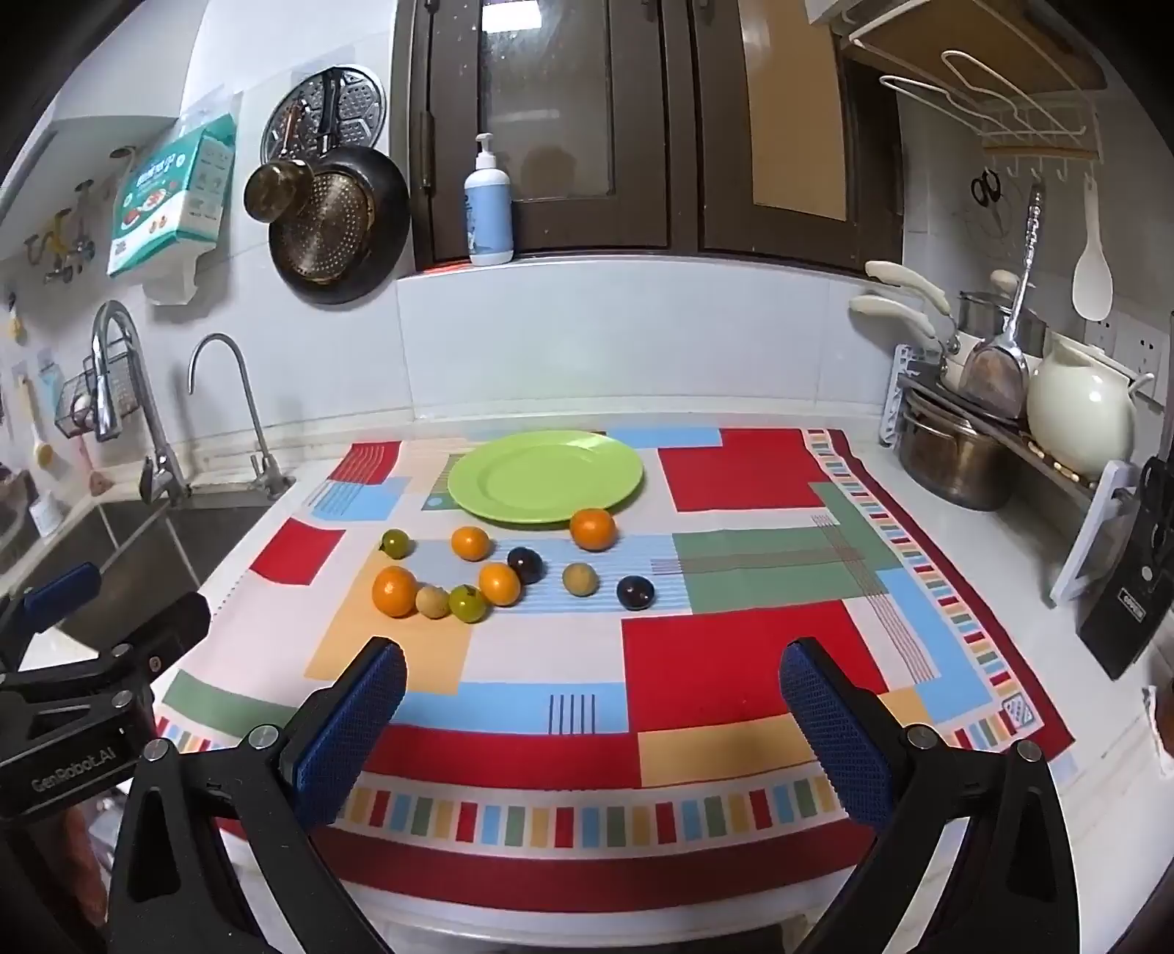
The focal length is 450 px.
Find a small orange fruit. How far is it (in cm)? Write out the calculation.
Location: (593, 528)
Opposite edges: (570, 530), (616, 530)
Apparent size = 616 - 570 = 46 px
Actual size ~ 4.1 cm
Depth = focal length * actual size / apparent size = 450 * 4.1 / 46 = 40.1 cm
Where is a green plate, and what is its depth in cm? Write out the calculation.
Location: (540, 475)
Opposite edges: (447, 482), (642, 472)
Apparent size = sqrt((642 - 447)**2 + (482 - 472)**2) = 195 px
Actual size ~ 21.9 cm
Depth = focal length * actual size / apparent size = 450 * 21.9 / 195 = 50.5 cm
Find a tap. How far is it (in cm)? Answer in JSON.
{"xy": [271, 478], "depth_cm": 53.7}
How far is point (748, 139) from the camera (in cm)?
45.8
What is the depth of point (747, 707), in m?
0.259
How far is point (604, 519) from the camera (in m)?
0.397
